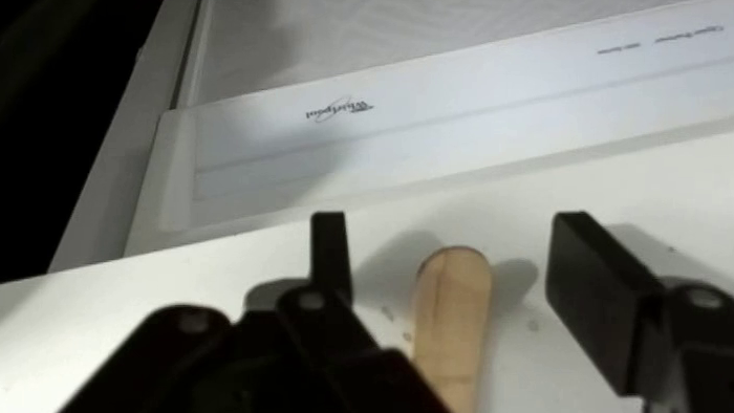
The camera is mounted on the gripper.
Give me the depth of the surface at 702,396. (in inches) Round it. Answer: Around 4 inches.
What depth would a depth sensor at the camera report for the white counter at 58,360, in inches? Round it. Answer: Around 7 inches.
Find the depth of the surface at 284,82. (in inches) Round it. Answer: Around 16 inches.
The surface at 651,218 is how far from the camera, in inches? Round it. Answer: Around 7 inches.
Could you estimate how much farther the surface at 641,66 is from the camera than the surface at 202,337, in inches? Round it. Answer: Around 8 inches.
I wonder if the surface at 460,34 is further away from the camera than the surface at 497,77. Yes or no? Answer: Yes.
From the surface at 641,66, how far is the white counter at 58,360, in inches? Round it. Answer: Around 10 inches.
